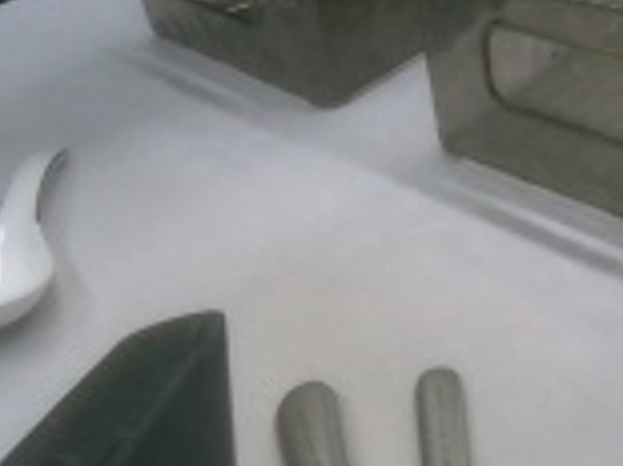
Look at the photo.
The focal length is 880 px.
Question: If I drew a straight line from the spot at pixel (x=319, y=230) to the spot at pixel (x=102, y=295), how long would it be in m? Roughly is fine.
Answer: 0.08 meters

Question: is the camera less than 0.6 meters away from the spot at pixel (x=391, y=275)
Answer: Yes

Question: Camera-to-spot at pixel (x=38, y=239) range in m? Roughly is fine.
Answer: 0.35 meters

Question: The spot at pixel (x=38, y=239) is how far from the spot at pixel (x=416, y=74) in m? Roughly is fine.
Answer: 0.17 meters

